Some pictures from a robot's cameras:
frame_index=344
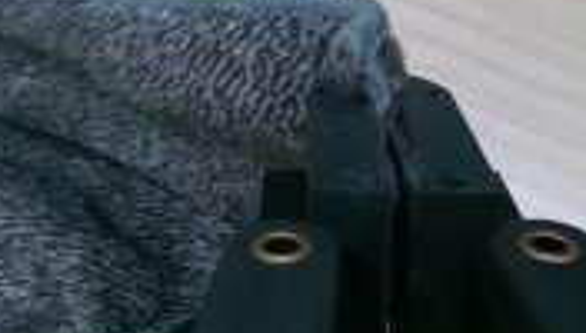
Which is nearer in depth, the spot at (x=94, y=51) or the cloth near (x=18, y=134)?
the spot at (x=94, y=51)

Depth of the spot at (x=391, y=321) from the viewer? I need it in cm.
8.8 cm

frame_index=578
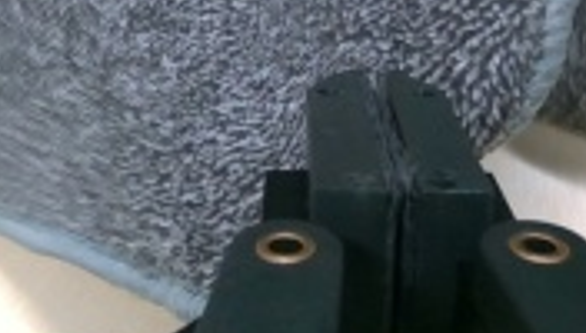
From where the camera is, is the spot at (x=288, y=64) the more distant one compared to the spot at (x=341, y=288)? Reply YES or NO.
YES

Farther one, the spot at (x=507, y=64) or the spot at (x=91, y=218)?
the spot at (x=91, y=218)

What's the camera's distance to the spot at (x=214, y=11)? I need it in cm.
18.2 cm

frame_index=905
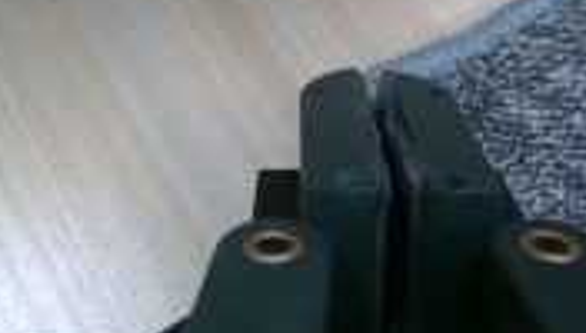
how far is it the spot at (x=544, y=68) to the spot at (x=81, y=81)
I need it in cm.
8.4 cm

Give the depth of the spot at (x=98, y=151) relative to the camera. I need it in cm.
12.5 cm

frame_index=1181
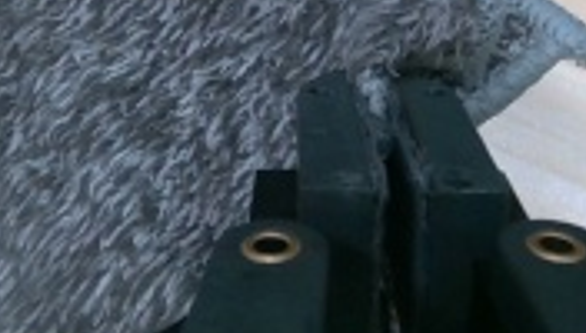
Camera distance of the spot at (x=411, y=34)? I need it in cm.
9.3 cm

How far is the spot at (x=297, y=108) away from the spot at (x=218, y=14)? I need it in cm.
2.5 cm

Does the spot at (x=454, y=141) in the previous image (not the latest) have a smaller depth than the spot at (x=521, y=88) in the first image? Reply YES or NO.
YES

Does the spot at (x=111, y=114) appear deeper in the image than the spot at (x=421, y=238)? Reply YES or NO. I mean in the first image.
YES

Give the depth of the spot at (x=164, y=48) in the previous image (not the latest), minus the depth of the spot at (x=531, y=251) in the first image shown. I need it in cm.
5.8 cm

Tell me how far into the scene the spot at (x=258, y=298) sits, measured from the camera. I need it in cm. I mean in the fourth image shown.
6.3 cm

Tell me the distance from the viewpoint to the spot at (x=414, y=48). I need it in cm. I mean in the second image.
15.8 cm

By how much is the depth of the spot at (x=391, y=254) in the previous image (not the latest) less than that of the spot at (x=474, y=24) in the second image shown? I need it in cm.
6.0 cm

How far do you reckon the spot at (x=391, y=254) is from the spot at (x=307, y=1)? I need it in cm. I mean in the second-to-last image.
6.7 cm

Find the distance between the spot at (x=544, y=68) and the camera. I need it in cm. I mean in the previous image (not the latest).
13.2 cm

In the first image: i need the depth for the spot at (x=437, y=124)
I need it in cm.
9.5 cm

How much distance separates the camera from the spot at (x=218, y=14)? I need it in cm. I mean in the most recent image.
10.5 cm

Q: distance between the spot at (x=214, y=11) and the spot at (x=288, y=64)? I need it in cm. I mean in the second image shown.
2.7 cm

